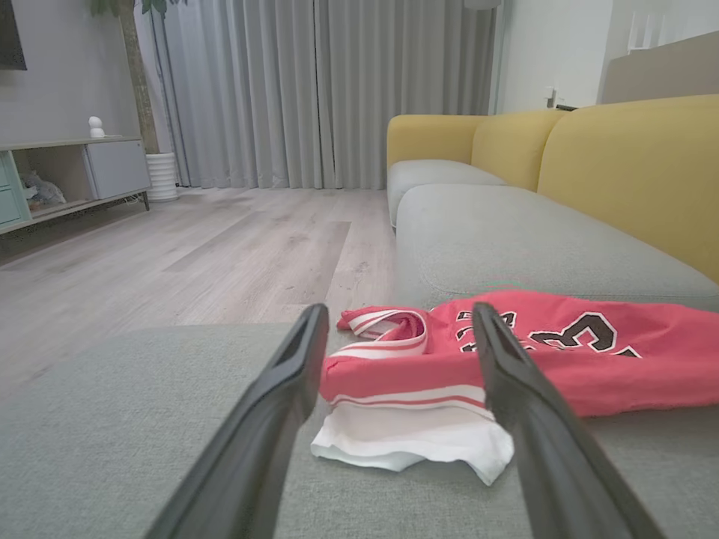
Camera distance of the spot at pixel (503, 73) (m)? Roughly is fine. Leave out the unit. 2.9
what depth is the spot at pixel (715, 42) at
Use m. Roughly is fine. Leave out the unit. 1.0
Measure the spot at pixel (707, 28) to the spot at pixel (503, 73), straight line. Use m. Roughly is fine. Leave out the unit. 1.8
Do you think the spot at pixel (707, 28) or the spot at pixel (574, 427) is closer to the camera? spot at pixel (574, 427)
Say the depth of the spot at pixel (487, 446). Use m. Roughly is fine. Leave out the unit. 0.2
